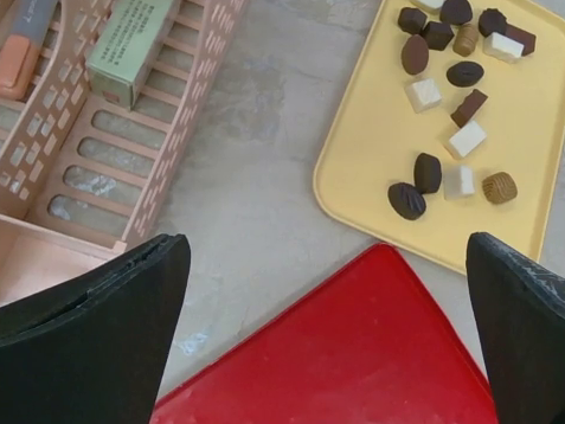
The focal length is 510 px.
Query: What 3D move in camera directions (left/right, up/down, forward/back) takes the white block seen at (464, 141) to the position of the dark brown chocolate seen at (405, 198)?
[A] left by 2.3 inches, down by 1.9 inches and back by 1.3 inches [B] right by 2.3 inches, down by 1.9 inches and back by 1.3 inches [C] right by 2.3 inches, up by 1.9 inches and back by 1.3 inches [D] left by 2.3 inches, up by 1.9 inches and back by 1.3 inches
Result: A
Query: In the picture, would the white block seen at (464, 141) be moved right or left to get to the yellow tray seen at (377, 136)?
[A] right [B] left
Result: B
